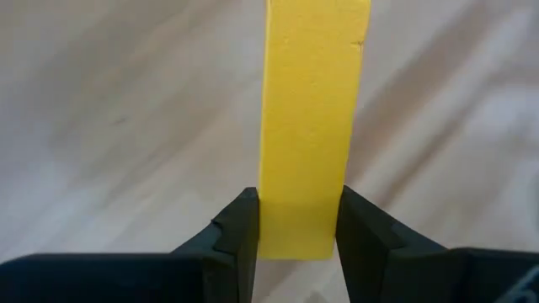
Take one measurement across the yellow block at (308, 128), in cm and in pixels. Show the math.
Physical span ≈ 2.8 cm
Edge pixels: (262, 127), (350, 130)
Span in pixels = √((350 − 262)² + (130 − 127)²) = 88 px
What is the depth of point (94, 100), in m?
0.13
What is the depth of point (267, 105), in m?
0.08
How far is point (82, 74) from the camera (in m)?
0.12
